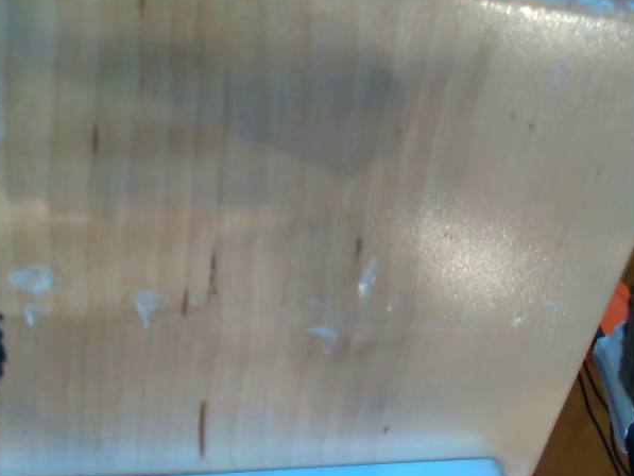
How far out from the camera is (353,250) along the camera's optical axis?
0.121 metres

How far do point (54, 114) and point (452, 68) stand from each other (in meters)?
0.064

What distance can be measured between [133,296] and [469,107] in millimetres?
69

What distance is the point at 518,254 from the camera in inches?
5.04

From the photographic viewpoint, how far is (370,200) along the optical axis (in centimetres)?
11.7

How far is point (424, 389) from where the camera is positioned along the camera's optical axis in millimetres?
141

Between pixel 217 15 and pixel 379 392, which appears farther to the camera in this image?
pixel 379 392

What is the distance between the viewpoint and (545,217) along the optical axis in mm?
125

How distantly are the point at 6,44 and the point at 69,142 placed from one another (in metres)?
0.016

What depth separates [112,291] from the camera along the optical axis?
0.117 meters

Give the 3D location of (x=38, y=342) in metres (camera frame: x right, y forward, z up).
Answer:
(-0.050, 0.120, -0.019)

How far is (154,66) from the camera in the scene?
0.329 ft

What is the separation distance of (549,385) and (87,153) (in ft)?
0.358

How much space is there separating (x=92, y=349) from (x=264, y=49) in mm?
64

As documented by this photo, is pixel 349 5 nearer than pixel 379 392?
Yes

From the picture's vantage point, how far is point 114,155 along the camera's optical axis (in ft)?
0.346

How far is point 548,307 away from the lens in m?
0.136

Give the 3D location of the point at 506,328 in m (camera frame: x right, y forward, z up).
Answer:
(0.040, 0.137, -0.019)

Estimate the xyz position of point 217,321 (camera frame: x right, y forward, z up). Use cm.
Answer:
(-1.9, 12.4, -1.6)

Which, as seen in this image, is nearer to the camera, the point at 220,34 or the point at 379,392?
the point at 220,34

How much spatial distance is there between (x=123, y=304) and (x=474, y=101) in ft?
0.236
